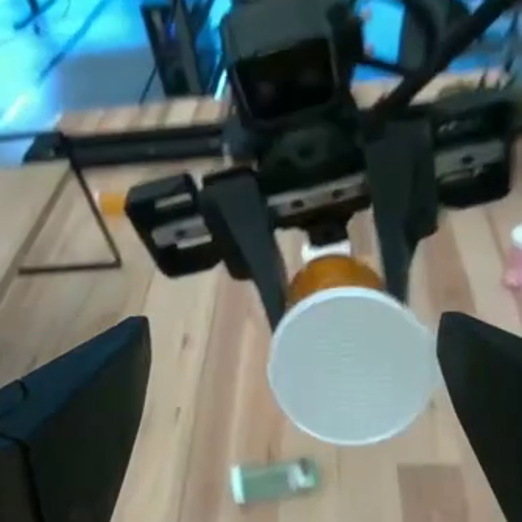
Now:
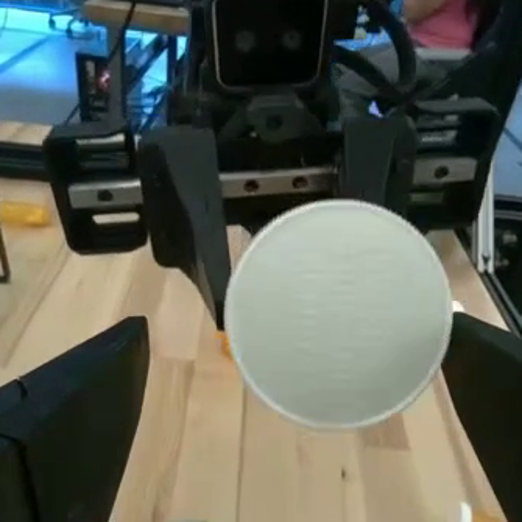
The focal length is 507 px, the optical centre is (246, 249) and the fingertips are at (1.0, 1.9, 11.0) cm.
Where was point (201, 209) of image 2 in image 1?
[255, 246]
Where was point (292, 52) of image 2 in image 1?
[310, 85]
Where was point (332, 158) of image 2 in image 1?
[363, 169]
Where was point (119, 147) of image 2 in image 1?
[185, 200]
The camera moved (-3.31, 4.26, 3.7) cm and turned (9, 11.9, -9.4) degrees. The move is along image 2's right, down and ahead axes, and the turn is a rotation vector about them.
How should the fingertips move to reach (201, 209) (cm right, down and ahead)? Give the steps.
In image 1: (255, 246)
Lens distortion: small
With the camera's turn undone = (255, 246) rotated by (-9, -11.9, 9.4) degrees = (142, 320)
Disparity in y = 320 − 209 = 111 px
Pixels from centre = 320 − 249 = 71 px
Depth = (focal length × move down − pixels from centre × move ahead) / disparity = (507 × 4.26 − 71 × 3.7) / 111 = (2159.82 − 262.7) / 111 = 1897.12 / 111 = 17.1 cm
Right of the camera = (x − centre x) × depth / focal length = (201 − 246) × 17.1 / 507 = -1.5 cm
Down from the camera = (y − centre y) × depth / focal length = (209 − 249) × 17.1 / 507 = -1.3 cm
From the fingertips = (right, down, depth) − fingertips = (-1.5, -1.3, 17.1) − (1.0, 1.9, 11.0) = (-2.5, -3.2, 6.1) cm
Would the fingertips close on that exact spot? no
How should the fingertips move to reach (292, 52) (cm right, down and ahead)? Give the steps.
In image 1: (310, 85)
Lens distortion: small
With the camera's turn undone = (310, 85) rotated by (-9, -11.9, 9.4) degrees = (223, 174)
Disparity in y = 174 − 52 = 122 px
Pixels from centre = 174 − 249 = -75 px
Depth = (focal length × move down − pixels from centre × move ahead) / disparity = (507 × 4.26 − (-75) × 3.7) / 122 = (2159.82 − (-277.5)) / 122 = 2437.32 / 122 = 20.0 cm
Right of the camera = (x − centre x) × depth / focal length = (292 − 246) × 20.0 / 507 = 1.8 cm
Down from the camera = (y − centre y) × depth / focal length = (52 − 249) × 20.0 / 507 = -7.8 cm
From the fingertips = (right, down, depth) − fingertips = (1.8, -7.8, 20.0) − (1.0, 1.9, 11.0) = (0.8, -9.7, 9.0) cm
Would the fingertips close on that exact spot? no
